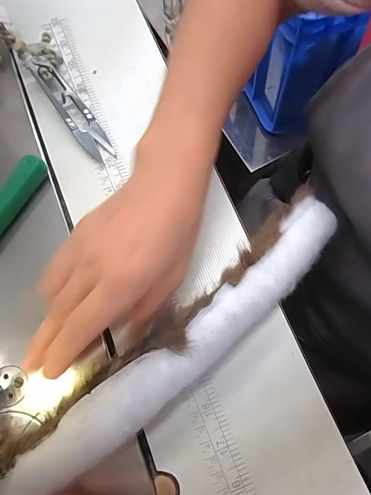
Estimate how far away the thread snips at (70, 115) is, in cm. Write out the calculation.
Opposite edges: (29, 55), (103, 162)
Actual span ≈ 10.5 cm
Apparent span = √((103 − 29)² + (162 − 55)²) = 130 px
Focal length ≈ 310 px
Distance = focal length × actual span ÷ apparent span = 310 × 10.5 ÷ 130 = 25.0 cm
